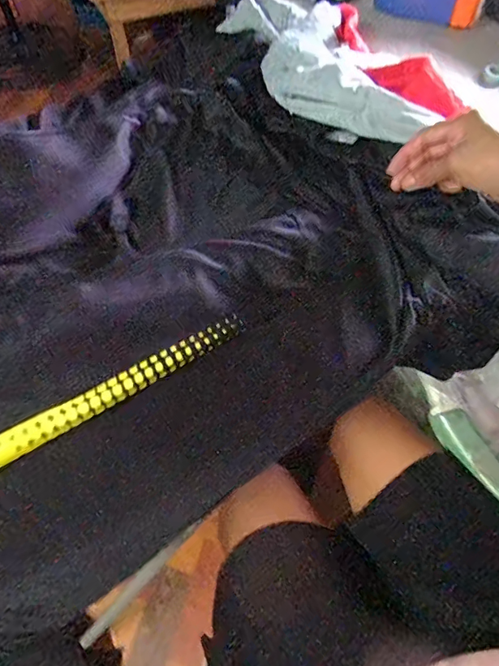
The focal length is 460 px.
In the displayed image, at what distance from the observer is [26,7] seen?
1.999 metres

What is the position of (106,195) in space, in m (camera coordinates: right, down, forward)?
(-0.147, -0.142, 0.466)

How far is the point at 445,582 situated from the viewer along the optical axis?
1.658 feet

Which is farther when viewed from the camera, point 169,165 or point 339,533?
point 339,533

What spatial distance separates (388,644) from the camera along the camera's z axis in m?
0.479

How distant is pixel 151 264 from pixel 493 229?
0.337m

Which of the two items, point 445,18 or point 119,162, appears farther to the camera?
point 445,18

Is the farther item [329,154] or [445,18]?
[445,18]

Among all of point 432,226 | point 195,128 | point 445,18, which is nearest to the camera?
point 432,226

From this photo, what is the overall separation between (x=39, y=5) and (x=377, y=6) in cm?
201.3

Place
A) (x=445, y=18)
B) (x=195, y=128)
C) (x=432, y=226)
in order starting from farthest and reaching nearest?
(x=445, y=18) → (x=195, y=128) → (x=432, y=226)

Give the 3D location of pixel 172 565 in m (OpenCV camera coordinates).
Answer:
(-0.155, 0.466, 0.929)

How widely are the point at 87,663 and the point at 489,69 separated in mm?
1125

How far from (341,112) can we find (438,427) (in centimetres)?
38.4

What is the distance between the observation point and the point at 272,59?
0.548 metres

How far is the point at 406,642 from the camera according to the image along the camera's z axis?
0.479 m

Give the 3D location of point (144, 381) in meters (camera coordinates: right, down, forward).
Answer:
(-0.083, 0.038, 0.359)

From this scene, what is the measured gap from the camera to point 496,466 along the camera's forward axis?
0.532 metres

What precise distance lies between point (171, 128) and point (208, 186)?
9.5cm

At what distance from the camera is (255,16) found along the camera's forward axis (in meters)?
0.578

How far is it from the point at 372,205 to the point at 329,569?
1.310 feet

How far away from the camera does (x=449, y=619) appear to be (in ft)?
1.601

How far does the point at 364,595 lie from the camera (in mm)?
506
